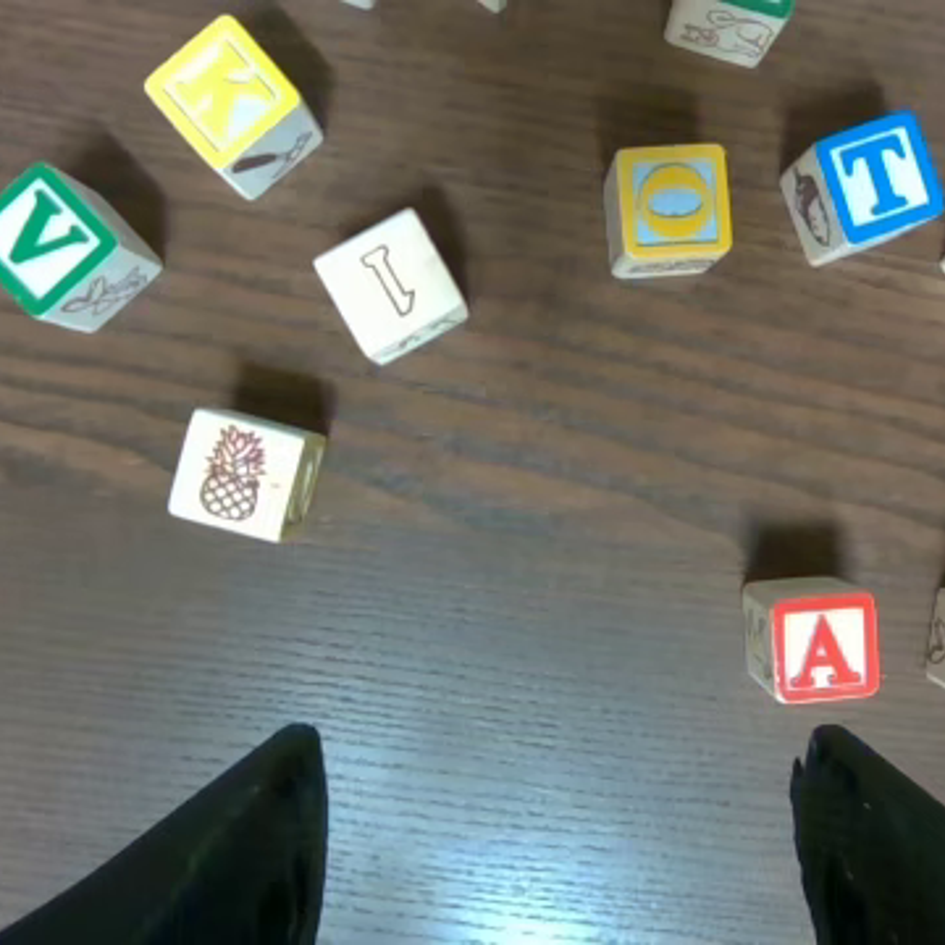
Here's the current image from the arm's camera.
Q1. Taking x as the pixel column, increasing rightward, which object would argmax over x return: the cube at pixel (859, 187) or the pineapple block at pixel (242, 489)?
A1. the cube

Q2. If the gripper drifted off the pineapple block at pixel (242, 489) and ended up over the cube at pixel (859, 187), which way did it drift, left or right?
A2. right

Q3. When a scanner sweeps this picture from top to bottom, does it reach the pineapple block at pixel (242, 489) later than the cube at pixel (859, 187)?
A3. yes

